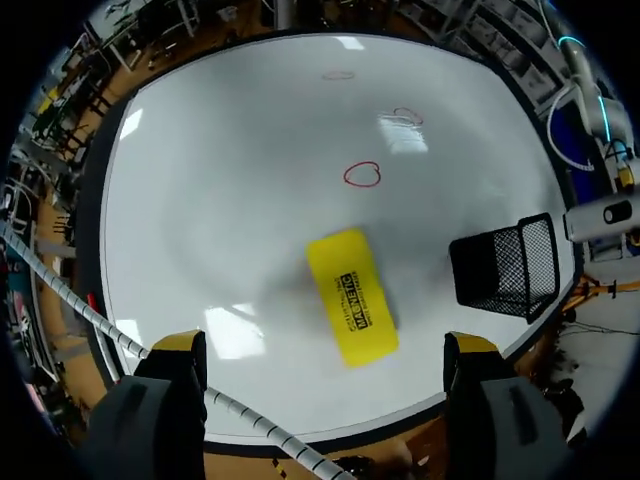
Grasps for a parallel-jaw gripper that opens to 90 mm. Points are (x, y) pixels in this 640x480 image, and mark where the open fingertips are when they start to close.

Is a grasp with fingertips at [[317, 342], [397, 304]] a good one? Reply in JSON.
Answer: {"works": true}

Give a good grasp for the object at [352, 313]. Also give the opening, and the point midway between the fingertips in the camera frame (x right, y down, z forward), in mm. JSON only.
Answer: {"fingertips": [[312, 311], [386, 284]], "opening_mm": 69, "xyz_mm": [22, 46, 176]}

